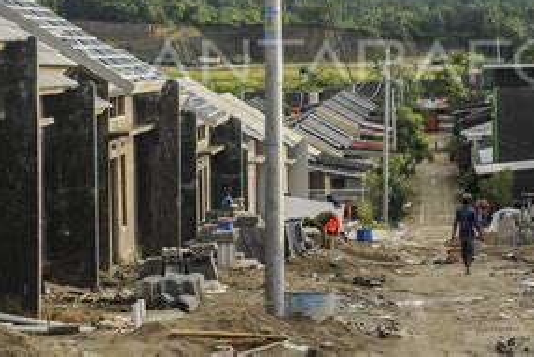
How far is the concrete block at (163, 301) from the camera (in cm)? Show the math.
Edge pixels: (147, 302), (175, 301)
Real size ≈ 35.0 cm
Apparent size = sqrt((175 - 147)^2 + (302 - 301)^2) = 28 px
Focal length ≈ 1430 px
Distance from the camera = focal length * real size / apparent size = 1430 * 35.0 / 28 = 1787.5 cm
